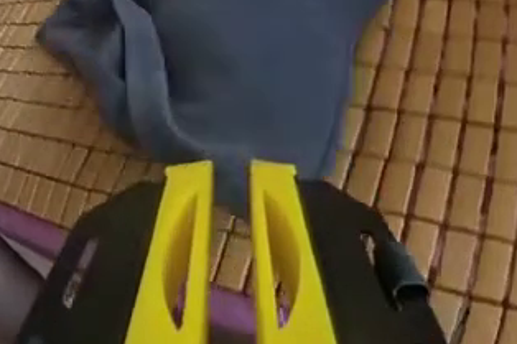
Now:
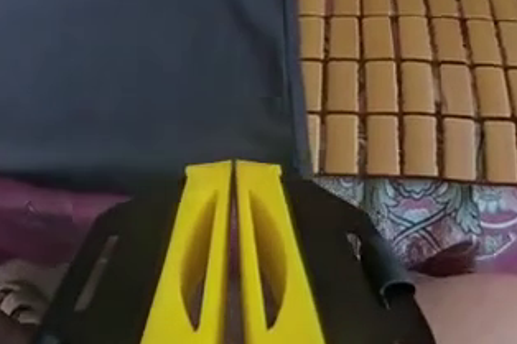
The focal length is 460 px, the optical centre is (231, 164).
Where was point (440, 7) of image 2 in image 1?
[471, 161]
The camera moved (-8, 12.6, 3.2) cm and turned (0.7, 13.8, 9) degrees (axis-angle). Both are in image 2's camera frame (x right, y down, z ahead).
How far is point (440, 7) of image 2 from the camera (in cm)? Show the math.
In image 1: (471, 161)
Lens distortion: too large to triangulate
Depth ≈ 40.0 cm
